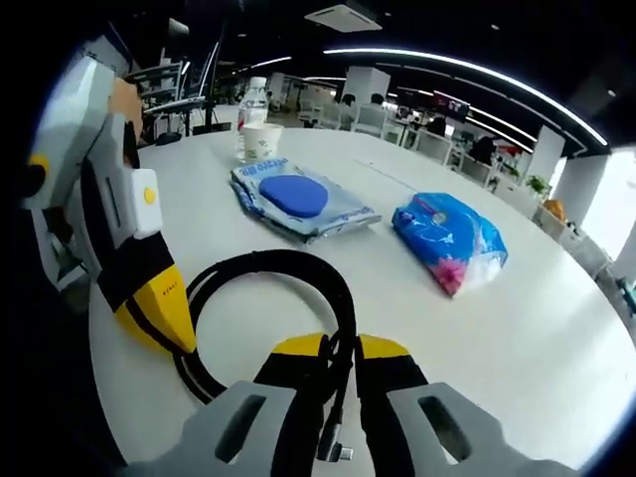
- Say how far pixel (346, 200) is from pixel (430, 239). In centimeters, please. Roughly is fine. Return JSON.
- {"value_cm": 12}
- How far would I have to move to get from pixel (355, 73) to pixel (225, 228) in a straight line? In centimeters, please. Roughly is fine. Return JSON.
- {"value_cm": 542}
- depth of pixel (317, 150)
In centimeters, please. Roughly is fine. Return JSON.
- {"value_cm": 55}
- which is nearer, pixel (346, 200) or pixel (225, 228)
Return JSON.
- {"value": "pixel (225, 228)"}
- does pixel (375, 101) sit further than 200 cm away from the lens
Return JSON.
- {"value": true}
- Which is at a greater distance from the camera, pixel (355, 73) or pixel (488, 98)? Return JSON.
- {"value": "pixel (355, 73)"}
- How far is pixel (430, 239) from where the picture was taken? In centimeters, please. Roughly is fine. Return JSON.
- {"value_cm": 22}
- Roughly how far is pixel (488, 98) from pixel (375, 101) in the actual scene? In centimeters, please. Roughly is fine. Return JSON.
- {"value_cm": 282}
